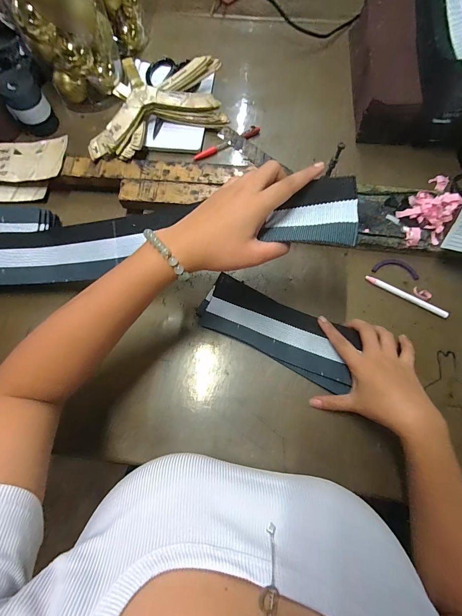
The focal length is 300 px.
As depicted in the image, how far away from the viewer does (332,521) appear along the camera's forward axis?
22.5 centimetres

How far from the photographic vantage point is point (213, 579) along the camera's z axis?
0.179 m

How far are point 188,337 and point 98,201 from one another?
277 mm

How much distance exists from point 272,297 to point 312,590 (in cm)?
32.6

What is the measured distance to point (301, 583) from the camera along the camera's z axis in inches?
7.15

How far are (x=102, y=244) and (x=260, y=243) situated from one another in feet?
0.737

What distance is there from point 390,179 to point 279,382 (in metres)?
0.406

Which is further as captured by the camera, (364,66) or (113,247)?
(364,66)

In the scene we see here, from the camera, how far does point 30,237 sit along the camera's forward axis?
44.0cm

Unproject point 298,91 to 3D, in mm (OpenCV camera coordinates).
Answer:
(129, -413, 567)

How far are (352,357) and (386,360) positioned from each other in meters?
0.038

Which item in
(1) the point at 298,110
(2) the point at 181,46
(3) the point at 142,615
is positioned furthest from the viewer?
(2) the point at 181,46

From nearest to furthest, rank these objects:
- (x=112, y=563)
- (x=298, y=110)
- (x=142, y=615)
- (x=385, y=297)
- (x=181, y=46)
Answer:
(x=142, y=615) → (x=112, y=563) → (x=385, y=297) → (x=298, y=110) → (x=181, y=46)

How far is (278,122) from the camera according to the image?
54.5cm

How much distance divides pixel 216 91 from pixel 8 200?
0.419 metres

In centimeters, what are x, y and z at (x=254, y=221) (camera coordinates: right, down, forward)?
(2.2, -7.8, 26.7)

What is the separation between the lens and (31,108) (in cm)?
49.8

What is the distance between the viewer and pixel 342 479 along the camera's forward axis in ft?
1.201

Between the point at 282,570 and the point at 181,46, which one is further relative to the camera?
the point at 181,46

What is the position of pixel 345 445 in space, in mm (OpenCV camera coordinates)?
(147, 176, 381)

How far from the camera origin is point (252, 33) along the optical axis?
0.619 metres

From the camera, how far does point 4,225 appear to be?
1.448 ft

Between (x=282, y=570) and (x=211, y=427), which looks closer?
(x=282, y=570)
